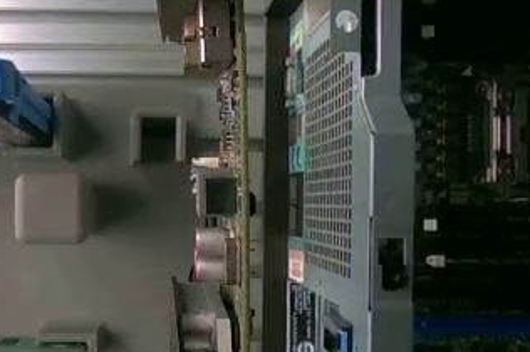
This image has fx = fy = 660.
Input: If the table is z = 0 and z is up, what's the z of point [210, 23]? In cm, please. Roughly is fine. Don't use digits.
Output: Twenty-seven centimetres
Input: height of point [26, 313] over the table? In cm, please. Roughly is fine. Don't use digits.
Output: Zero centimetres
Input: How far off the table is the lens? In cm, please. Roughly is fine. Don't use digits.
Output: Forty-one centimetres
